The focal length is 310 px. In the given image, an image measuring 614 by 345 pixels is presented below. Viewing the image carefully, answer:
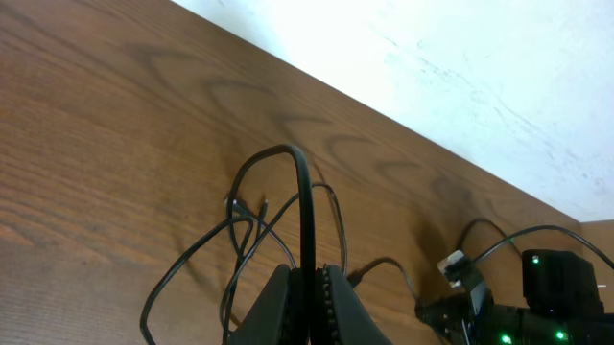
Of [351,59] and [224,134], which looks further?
[351,59]

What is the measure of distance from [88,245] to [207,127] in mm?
193

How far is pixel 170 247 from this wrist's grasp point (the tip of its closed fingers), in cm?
31.9

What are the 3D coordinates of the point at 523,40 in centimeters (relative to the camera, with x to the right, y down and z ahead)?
(26.9, -16.7, 38.8)

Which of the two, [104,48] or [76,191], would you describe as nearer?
[76,191]

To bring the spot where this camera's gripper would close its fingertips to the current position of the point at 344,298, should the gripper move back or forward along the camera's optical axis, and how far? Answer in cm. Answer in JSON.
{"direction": "back", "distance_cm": 2.4}

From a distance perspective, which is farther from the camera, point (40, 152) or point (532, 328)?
point (532, 328)

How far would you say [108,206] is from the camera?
34.5 cm

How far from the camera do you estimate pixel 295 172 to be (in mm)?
466

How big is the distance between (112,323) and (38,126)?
0.22 m

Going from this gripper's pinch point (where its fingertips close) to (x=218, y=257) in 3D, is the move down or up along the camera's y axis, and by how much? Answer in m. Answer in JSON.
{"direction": "down", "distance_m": 0.071}

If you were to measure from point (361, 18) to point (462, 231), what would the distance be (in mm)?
445

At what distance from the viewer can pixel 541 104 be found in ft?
1.58

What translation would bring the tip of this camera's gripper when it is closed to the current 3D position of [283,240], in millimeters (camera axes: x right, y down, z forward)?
(-35, 59, 337)

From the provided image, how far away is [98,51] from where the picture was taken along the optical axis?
378 millimetres

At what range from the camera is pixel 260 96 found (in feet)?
1.54

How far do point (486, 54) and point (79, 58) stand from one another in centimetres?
51.6

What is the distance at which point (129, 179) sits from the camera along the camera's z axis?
0.36 m

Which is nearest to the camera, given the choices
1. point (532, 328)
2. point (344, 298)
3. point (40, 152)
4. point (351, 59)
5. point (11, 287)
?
point (344, 298)

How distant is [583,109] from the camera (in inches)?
18.60

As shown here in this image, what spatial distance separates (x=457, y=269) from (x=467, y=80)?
278mm

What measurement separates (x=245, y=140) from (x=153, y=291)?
220 millimetres

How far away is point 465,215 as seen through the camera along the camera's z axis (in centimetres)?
62.8

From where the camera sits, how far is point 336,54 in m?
0.47

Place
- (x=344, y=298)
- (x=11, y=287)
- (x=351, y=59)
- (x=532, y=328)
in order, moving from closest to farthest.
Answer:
(x=344, y=298)
(x=11, y=287)
(x=532, y=328)
(x=351, y=59)

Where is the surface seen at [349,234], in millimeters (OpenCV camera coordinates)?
(62, 96, 486)

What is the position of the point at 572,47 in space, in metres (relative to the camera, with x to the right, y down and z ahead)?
(0.327, -0.156, 0.384)
